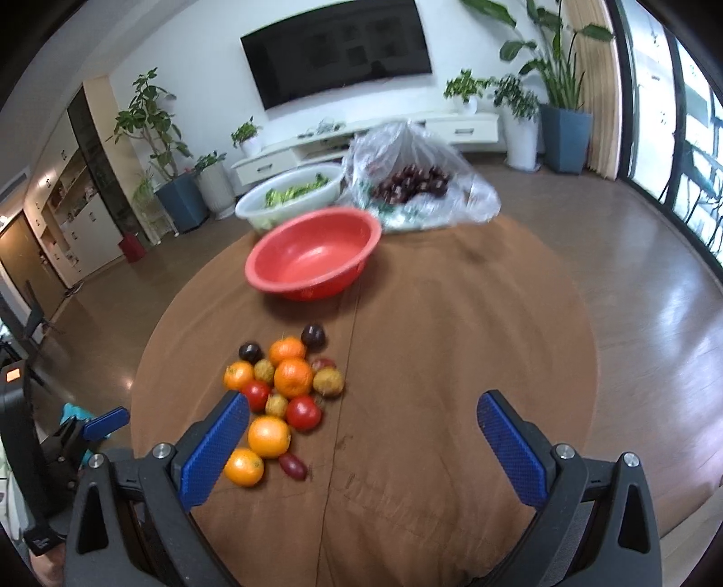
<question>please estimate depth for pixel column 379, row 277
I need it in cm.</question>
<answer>Approximately 36.9 centimeters</answer>
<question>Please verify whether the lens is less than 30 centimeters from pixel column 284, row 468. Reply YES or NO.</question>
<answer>YES</answer>
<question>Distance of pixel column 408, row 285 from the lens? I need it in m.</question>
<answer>Approximately 0.346 meters</answer>
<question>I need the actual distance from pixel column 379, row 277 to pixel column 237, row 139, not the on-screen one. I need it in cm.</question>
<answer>Approximately 210.1 centimeters</answer>
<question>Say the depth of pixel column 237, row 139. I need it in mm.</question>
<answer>Approximately 1681 millimeters</answer>
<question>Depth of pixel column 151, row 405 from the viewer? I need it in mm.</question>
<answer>Approximately 293 millimeters</answer>
